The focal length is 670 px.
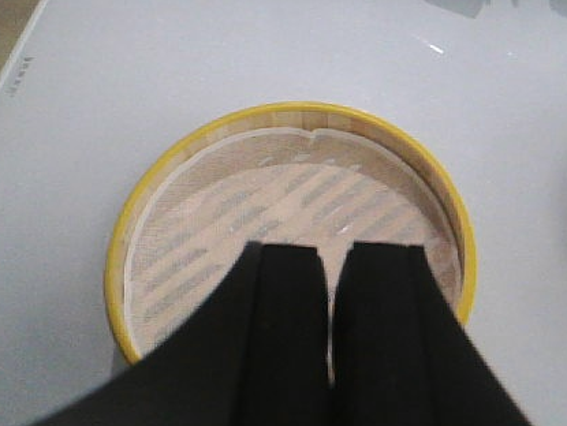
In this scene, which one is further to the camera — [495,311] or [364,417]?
[495,311]

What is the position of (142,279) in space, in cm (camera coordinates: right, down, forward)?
(-8.7, 4.1, 43.5)

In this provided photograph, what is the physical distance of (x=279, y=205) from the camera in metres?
0.460

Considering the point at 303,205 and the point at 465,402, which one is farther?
the point at 303,205

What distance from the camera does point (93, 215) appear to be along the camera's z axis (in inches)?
19.62

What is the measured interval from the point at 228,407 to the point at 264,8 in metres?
0.560

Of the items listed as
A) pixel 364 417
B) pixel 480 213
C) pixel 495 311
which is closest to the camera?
pixel 364 417

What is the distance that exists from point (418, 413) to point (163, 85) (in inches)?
20.10

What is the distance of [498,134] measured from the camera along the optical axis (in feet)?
1.672

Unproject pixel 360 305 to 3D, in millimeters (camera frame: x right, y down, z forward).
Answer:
(11, 13, 97)

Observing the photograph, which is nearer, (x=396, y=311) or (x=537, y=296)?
(x=396, y=311)

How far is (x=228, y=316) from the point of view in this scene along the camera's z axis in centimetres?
9.3

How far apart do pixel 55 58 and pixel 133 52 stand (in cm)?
6.5

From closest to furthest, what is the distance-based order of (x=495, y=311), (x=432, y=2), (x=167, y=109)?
(x=495, y=311)
(x=167, y=109)
(x=432, y=2)

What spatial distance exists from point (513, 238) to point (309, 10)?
27.4 centimetres

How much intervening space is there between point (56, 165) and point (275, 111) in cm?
18.0

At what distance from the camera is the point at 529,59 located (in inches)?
21.51

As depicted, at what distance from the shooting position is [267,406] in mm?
78

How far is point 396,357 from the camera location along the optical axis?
8.5cm

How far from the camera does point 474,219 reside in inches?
18.70

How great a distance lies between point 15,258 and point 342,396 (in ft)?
1.454

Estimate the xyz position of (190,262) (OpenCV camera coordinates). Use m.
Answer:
(-0.059, 0.031, 0.442)

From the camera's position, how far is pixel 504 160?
1.633ft
